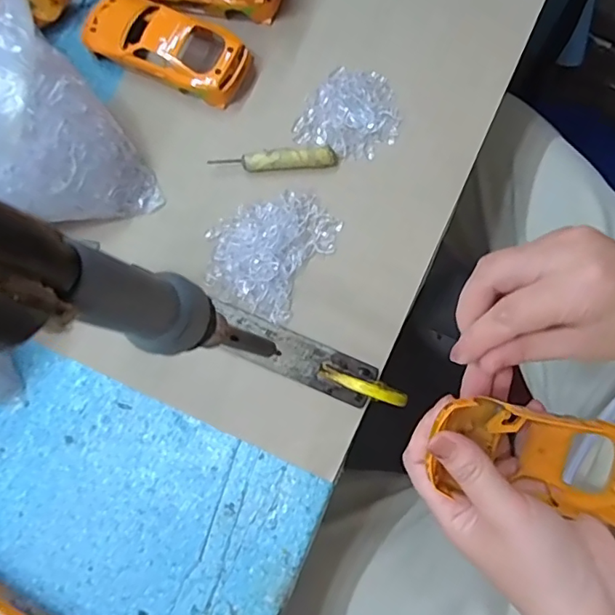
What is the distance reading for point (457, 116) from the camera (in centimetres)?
38.0

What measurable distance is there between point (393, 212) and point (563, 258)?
15.1 cm

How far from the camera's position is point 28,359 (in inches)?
15.54

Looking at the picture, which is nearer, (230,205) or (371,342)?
(371,342)

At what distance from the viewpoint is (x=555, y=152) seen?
476 millimetres

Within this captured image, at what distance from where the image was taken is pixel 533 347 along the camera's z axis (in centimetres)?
26.3

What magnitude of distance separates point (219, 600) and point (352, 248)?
0.240 m

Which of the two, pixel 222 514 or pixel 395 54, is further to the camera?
pixel 395 54

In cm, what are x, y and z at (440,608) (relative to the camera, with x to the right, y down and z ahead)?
(10.4, 23.2, 40.1)

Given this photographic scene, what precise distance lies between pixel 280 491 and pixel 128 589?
111mm

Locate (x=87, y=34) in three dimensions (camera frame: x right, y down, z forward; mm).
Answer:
(-163, -206, 427)

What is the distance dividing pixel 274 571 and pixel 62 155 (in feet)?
0.978

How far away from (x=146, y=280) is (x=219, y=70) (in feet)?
0.979

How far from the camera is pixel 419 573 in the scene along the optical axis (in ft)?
1.325

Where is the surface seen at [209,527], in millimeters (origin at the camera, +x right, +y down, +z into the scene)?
(-60, 139, 349)

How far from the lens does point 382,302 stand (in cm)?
36.4

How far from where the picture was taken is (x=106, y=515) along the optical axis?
14.27 inches

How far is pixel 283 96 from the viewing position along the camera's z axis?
1.332ft

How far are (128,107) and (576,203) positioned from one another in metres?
0.385

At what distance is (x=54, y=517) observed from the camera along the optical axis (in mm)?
367
